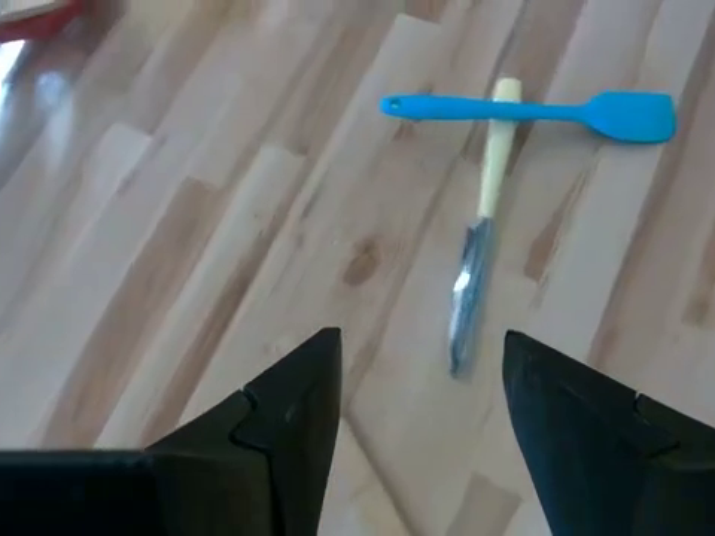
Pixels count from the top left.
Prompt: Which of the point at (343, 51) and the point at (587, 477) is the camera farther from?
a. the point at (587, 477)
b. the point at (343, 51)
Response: b. the point at (343, 51)

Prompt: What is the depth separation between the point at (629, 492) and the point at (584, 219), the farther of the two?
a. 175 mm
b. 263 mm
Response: b. 263 mm

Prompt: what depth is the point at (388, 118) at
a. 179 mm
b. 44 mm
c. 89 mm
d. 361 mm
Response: d. 361 mm

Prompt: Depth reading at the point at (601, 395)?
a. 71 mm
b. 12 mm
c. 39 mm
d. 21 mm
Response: a. 71 mm

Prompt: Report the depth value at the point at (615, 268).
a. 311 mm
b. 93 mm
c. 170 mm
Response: a. 311 mm

